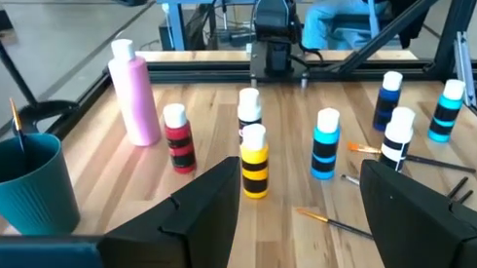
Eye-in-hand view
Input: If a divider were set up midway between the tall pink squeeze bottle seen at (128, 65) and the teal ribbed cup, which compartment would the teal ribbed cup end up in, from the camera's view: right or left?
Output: left
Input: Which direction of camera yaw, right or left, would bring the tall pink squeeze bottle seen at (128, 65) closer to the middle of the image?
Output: left
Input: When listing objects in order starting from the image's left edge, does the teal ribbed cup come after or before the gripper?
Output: before
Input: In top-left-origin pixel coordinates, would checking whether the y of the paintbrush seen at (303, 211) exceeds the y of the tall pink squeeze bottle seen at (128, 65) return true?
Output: yes
